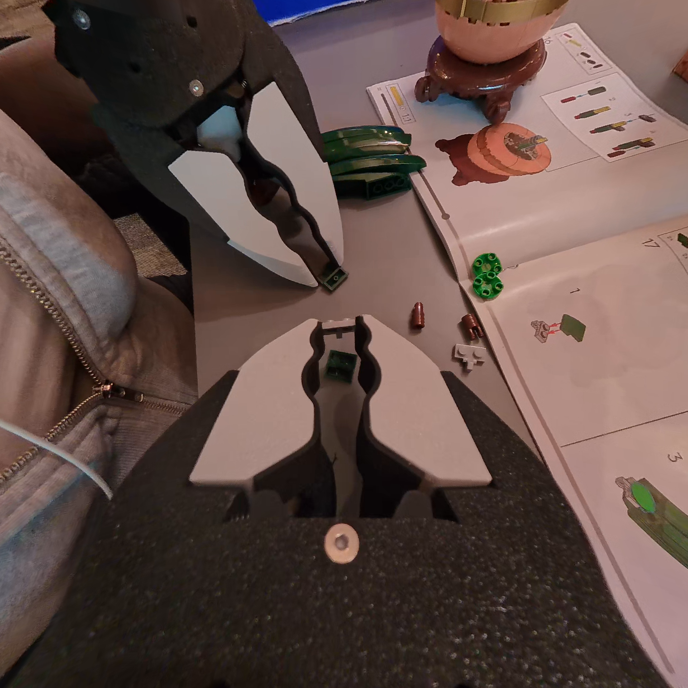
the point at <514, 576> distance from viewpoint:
4.6 cm
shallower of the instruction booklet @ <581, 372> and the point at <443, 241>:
the instruction booklet @ <581, 372>
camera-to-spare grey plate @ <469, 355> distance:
15.7 cm
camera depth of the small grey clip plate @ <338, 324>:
13.6 cm
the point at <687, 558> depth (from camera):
12.0 cm
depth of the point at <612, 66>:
21.8 cm
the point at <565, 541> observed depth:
5.3 cm
